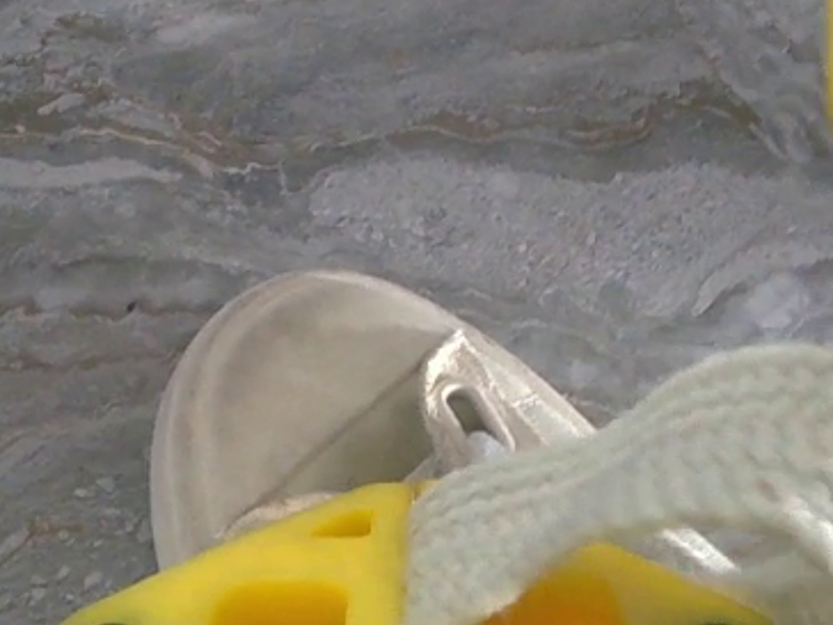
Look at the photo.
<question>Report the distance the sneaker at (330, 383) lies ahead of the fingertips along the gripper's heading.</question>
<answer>Roughly 8.8 centimeters.</answer>
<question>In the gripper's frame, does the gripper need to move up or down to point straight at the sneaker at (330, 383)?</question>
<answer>Down.</answer>
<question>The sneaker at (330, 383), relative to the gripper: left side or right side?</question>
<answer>Left.</answer>
